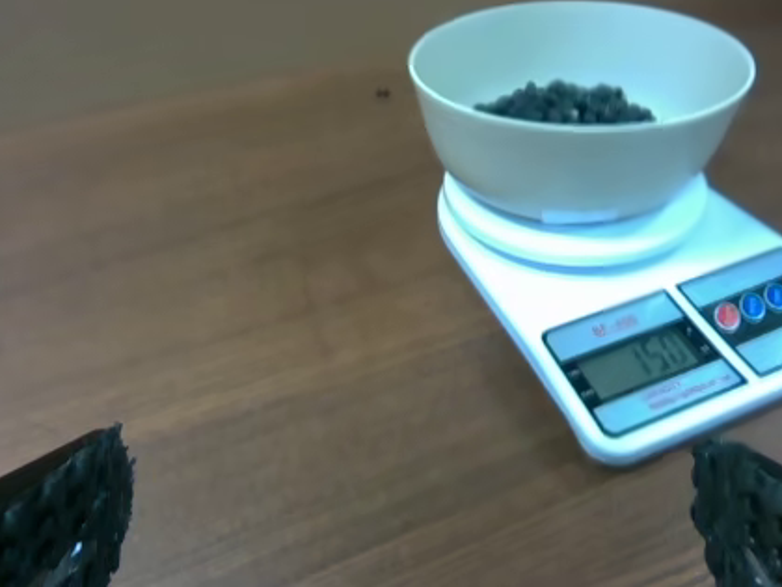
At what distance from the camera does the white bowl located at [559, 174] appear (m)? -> Approximately 0.26 m.
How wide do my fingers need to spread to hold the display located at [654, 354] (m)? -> Approximately 0.02 m.
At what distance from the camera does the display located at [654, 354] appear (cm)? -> Approximately 26 cm.
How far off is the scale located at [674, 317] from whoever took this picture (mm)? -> Approximately 271 mm.
